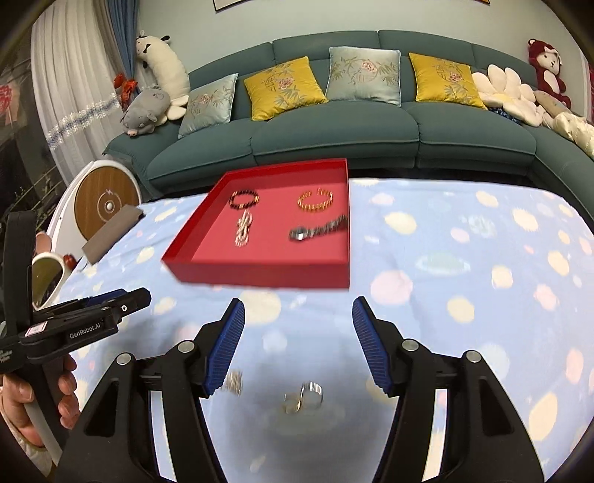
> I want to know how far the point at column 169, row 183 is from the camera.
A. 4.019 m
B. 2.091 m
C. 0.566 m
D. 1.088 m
D
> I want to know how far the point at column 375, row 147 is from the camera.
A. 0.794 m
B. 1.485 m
A
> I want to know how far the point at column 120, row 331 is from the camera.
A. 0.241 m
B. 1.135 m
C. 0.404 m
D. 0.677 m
A
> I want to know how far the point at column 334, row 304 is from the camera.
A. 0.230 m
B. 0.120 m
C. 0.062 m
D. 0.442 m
A
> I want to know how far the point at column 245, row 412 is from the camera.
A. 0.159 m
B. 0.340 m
A
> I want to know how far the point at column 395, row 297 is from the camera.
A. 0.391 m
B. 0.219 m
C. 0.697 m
B
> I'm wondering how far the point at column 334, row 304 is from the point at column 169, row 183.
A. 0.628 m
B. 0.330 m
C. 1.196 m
C
